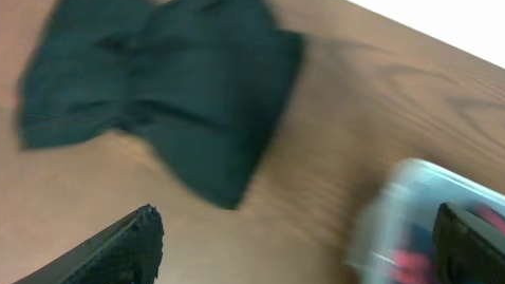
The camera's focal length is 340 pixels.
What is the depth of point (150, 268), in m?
0.090
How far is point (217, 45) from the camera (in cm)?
40.0
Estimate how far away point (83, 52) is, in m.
0.368
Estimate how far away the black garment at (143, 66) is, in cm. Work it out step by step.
Real size ≈ 28.1 cm
Edges: (43, 36), (282, 109)
Size in pixels = sqrt((282 - 43)^2 + (109 - 36)^2) = 250 px
Depth = focal length * real size / size in pixels = 340 * 28.1 / 250 = 38.2 cm
